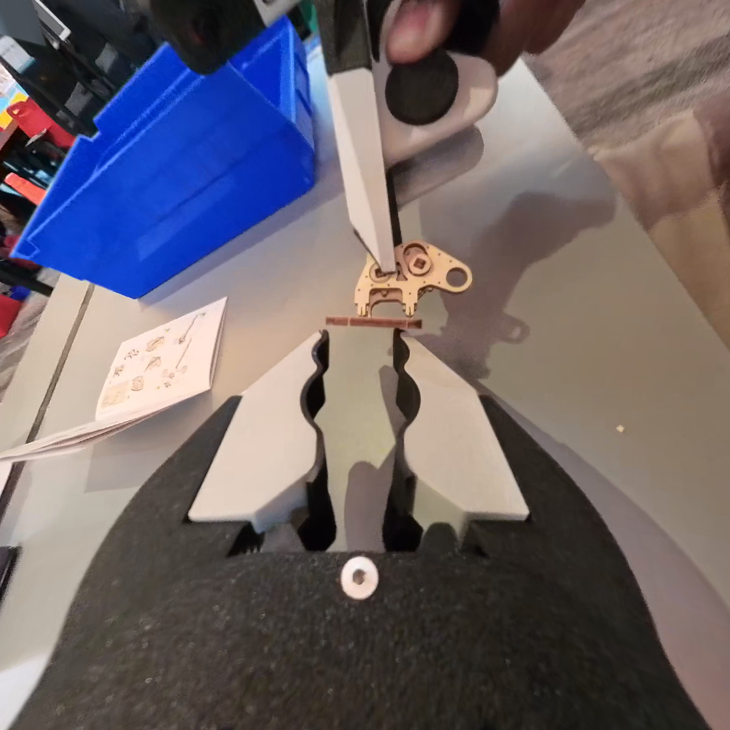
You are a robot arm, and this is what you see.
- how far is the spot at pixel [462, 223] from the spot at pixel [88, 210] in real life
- 30.6 cm.
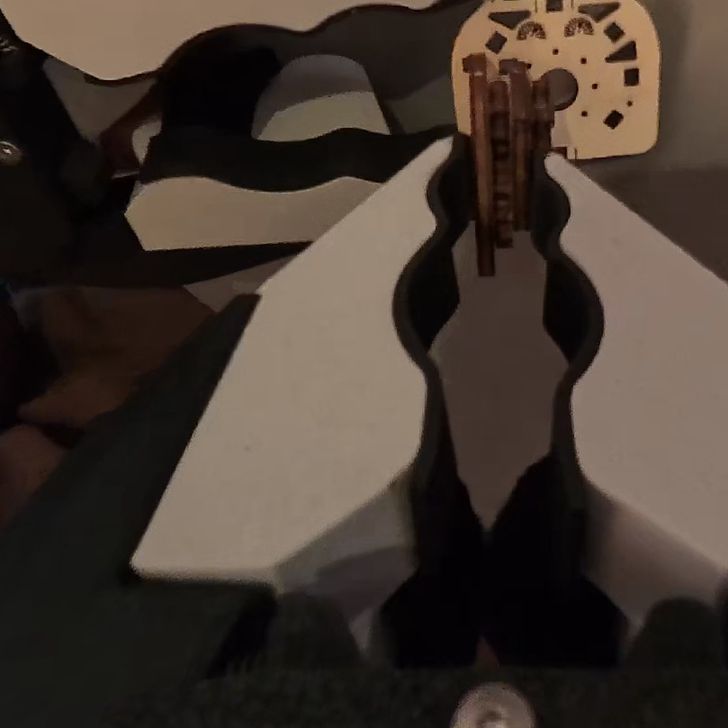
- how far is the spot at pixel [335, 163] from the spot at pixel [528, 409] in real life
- 8.8 cm.
